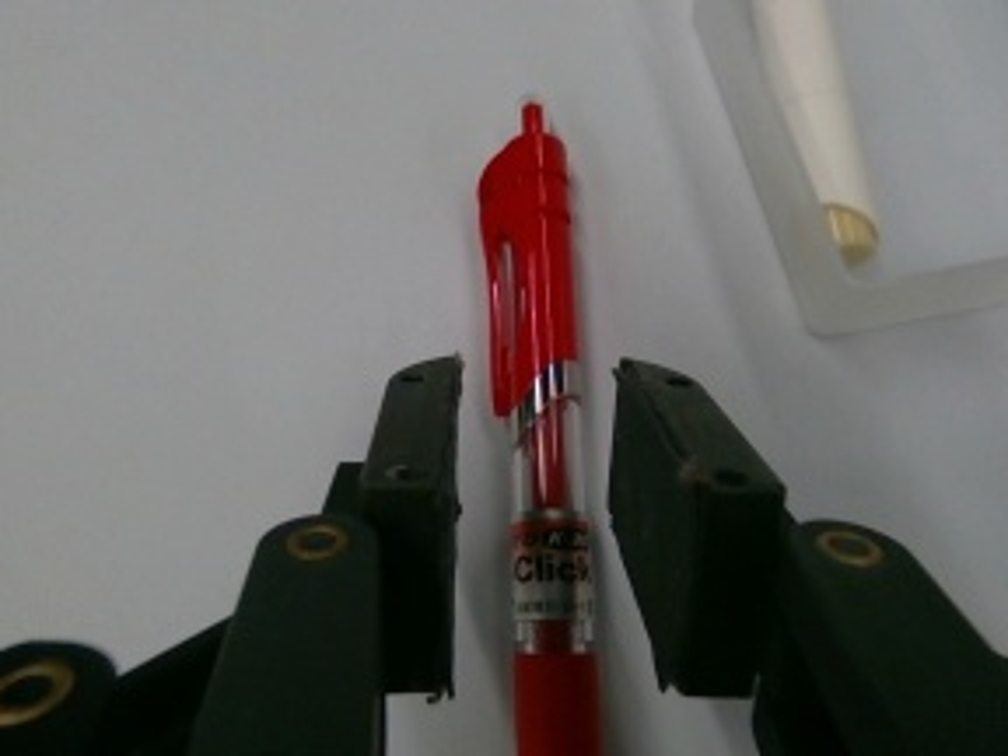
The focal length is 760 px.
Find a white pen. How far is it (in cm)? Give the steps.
Pixel: (792, 29)
Opposite edges: (781, 108), (846, 93)
Apparent span = √((846 - 781)² + (108 - 93)²) = 67 px
Real span ≈ 1.1 cm
Distance = focal length × real span / apparent span = 760 × 1.1 / 67 = 12.5 cm
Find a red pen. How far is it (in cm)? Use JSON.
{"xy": [526, 180], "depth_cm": 13.1}
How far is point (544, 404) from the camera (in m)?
0.118
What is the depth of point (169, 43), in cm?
16.5
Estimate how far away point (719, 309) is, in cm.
13.0
